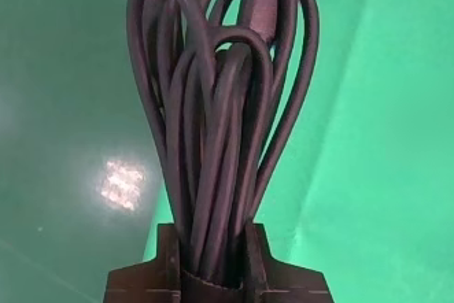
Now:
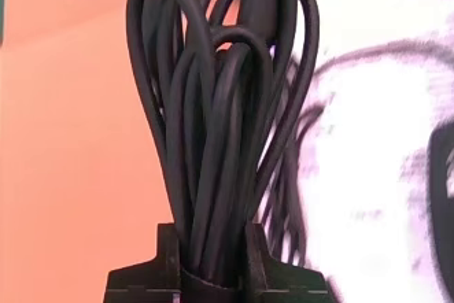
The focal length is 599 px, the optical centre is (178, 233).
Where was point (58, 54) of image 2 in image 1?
out of view
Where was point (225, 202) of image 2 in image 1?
moved
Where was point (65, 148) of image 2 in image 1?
out of view
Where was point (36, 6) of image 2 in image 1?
out of view
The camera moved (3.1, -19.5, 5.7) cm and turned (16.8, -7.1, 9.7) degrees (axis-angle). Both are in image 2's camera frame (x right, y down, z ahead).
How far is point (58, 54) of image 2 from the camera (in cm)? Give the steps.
Same point in image 1: out of view, so can't triangulate
Depth: about 45.7 cm
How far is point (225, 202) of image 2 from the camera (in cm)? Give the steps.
Same point in image 1: it moved, so can't triangulate
Depth: about 15.2 cm
